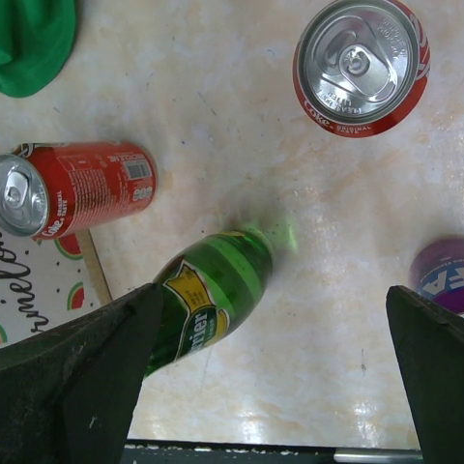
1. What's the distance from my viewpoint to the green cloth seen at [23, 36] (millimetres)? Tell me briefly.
In camera coordinates, the green cloth seen at [23, 36] has a depth of 319 mm.
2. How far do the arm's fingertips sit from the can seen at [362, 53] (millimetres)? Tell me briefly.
Measured from the fingertips, the can seen at [362, 53] is 108 mm away.
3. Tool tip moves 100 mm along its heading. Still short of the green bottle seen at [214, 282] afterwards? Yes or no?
no
